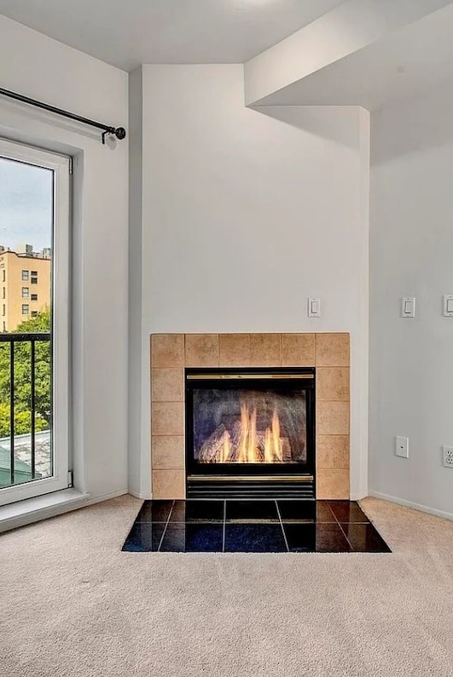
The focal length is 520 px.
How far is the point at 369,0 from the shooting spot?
2363mm

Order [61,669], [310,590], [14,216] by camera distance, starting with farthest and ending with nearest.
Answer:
[14,216] → [310,590] → [61,669]

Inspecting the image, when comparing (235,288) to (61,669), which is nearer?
(61,669)

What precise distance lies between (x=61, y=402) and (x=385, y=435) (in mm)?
1939

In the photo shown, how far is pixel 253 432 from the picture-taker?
10.7 feet

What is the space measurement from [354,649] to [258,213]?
2.27 m

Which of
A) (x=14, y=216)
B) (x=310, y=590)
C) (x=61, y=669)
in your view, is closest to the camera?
(x=61, y=669)

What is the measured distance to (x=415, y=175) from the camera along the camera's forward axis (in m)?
2.95

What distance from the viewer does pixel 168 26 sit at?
2683mm

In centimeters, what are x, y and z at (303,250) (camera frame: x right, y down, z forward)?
(46, -53, 314)

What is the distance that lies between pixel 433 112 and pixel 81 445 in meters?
2.75

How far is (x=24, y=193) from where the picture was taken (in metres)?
2.85

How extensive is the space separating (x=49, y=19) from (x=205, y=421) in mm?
2376

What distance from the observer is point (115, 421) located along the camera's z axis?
3203mm

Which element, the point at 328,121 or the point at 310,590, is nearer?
the point at 310,590

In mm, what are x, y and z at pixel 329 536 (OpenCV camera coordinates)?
(513, 987, 2633)

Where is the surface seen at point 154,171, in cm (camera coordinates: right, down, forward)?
(-43, -101, 310)

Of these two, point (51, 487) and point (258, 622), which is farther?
point (51, 487)

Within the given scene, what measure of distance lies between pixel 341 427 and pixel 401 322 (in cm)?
72

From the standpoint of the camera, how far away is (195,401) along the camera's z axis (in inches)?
127

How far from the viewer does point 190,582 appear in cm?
217

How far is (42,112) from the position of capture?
2.74m

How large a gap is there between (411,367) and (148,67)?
93.0 inches
